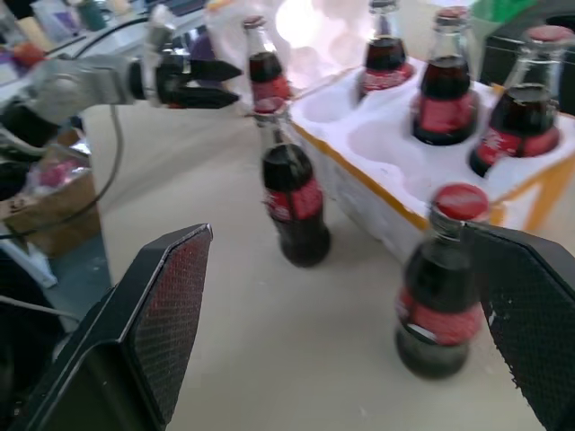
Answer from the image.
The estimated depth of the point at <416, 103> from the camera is 34 cm.
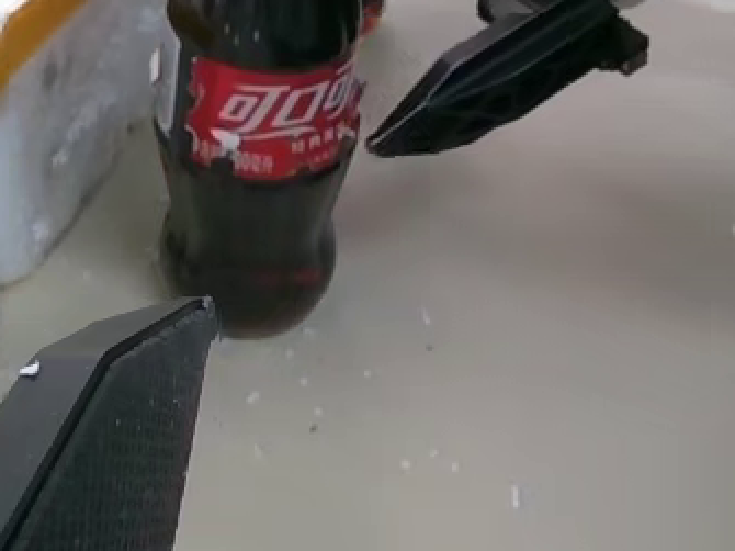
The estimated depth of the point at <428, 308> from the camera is 30 cm.
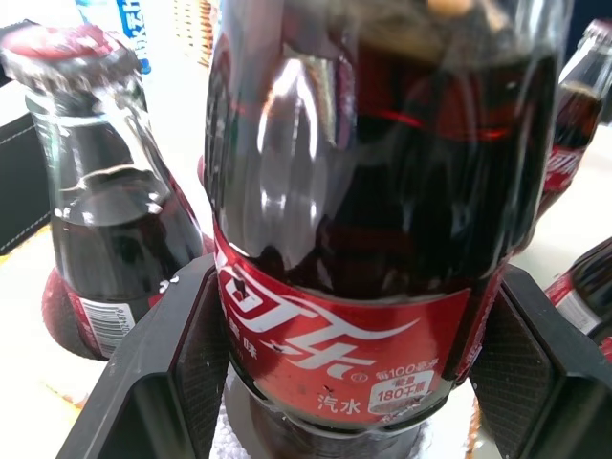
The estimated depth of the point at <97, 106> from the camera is 10 cm.
